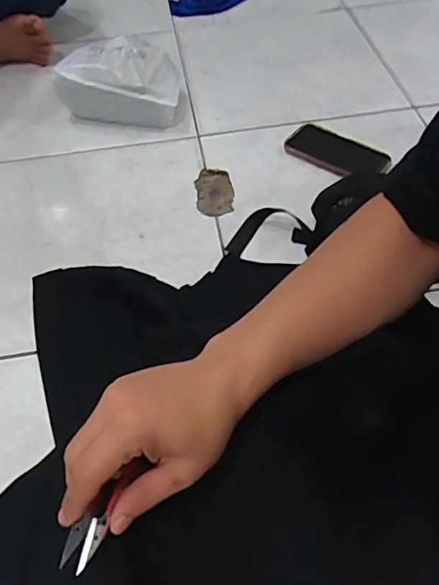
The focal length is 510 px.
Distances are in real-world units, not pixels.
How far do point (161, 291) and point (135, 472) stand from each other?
14.33 inches

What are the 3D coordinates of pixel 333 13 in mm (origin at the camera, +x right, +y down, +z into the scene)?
(250, -613, 1118)

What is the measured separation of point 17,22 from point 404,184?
0.84 metres

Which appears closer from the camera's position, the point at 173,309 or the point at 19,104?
the point at 173,309

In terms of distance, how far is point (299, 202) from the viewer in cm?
79.0

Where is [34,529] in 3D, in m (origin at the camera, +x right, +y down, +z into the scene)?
(-0.143, 0.182, 0.389)

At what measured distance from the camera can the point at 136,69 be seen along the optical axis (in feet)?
2.75

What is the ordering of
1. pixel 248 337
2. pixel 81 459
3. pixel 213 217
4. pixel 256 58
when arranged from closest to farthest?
pixel 81 459 → pixel 248 337 → pixel 213 217 → pixel 256 58

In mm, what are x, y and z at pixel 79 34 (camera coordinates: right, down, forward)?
(-307, -566, 1105)

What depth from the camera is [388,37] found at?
1043mm

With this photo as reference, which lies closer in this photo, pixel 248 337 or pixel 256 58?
pixel 248 337

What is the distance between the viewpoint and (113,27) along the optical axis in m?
1.06

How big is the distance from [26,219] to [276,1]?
80.5 cm

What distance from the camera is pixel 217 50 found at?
1.03 metres

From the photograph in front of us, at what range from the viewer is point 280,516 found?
38.1 centimetres

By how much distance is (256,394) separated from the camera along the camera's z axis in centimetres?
35.5

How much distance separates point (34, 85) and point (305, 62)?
516 millimetres

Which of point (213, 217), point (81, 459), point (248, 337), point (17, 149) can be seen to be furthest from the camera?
point (17, 149)

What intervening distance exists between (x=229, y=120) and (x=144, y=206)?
0.833ft

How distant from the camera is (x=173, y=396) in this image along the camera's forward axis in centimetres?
31.6

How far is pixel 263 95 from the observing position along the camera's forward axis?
94.6cm
